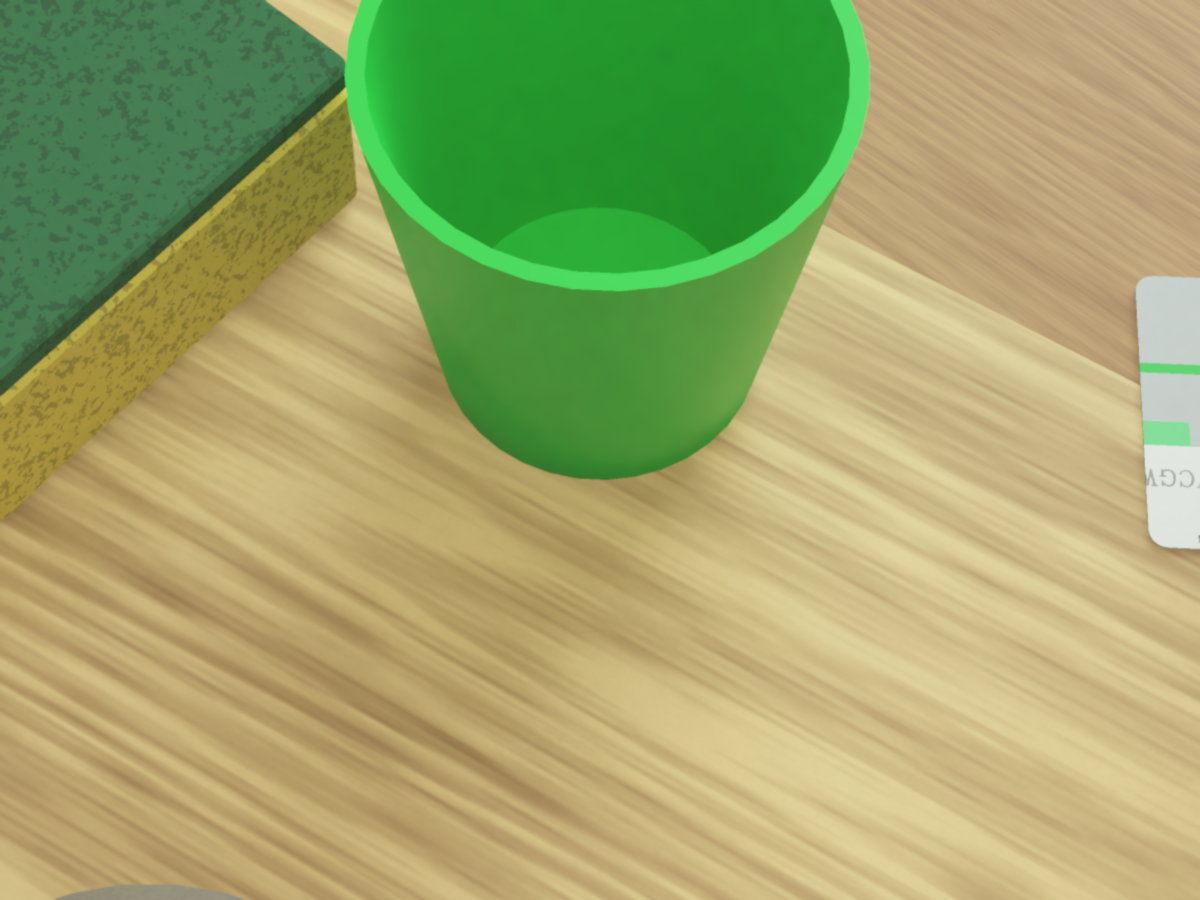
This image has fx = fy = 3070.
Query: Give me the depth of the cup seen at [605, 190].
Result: approximately 54 cm
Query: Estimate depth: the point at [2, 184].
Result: approximately 50 cm
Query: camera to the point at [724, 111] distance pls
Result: approximately 51 cm
